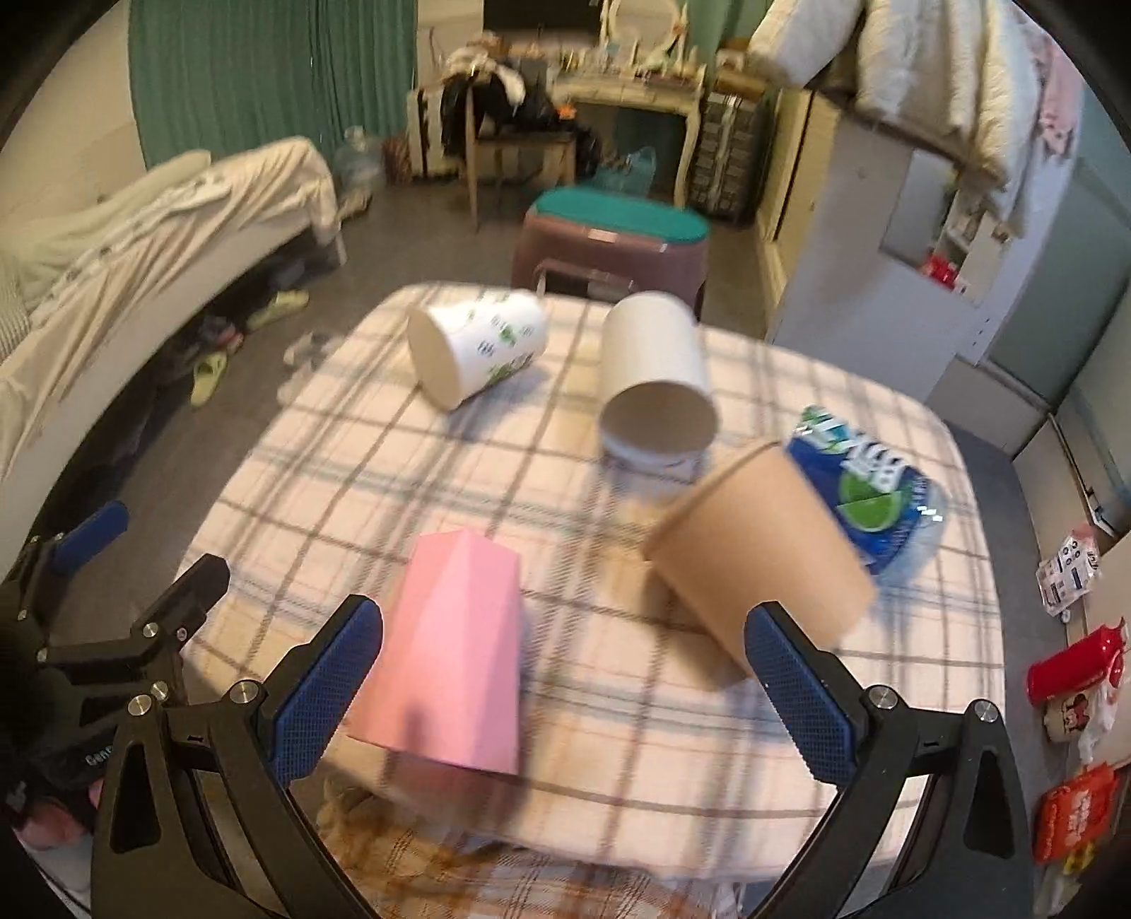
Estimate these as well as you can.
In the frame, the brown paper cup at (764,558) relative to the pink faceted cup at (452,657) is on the right.
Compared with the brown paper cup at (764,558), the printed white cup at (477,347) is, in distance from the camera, farther.
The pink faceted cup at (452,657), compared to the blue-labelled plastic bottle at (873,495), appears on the left side in the image.
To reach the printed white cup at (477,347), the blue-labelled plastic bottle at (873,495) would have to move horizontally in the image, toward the left.
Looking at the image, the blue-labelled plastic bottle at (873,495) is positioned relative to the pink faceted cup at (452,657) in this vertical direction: up.
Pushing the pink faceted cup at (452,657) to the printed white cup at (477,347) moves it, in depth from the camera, farther
